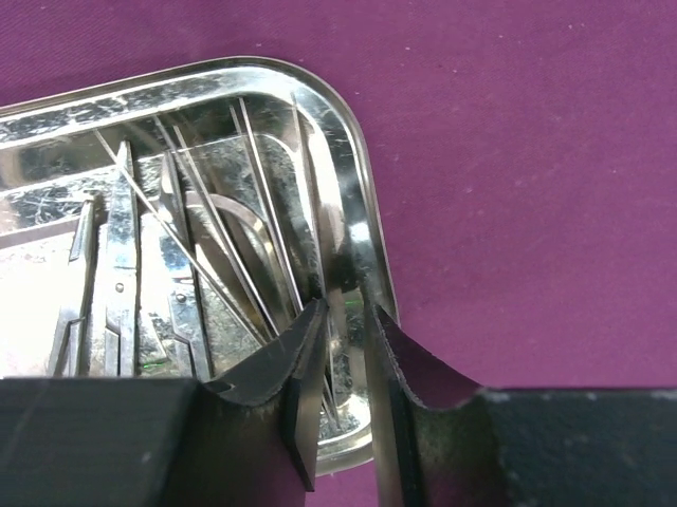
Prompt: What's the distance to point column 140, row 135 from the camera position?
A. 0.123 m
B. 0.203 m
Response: A

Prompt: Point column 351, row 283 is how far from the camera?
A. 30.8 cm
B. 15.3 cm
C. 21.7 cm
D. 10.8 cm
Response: B

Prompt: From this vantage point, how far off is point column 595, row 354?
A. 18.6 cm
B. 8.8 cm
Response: A

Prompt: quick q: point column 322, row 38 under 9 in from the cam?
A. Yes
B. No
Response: A

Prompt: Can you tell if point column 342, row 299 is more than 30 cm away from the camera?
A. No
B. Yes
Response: A

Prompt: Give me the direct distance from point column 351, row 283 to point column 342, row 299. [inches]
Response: 0.3 in.

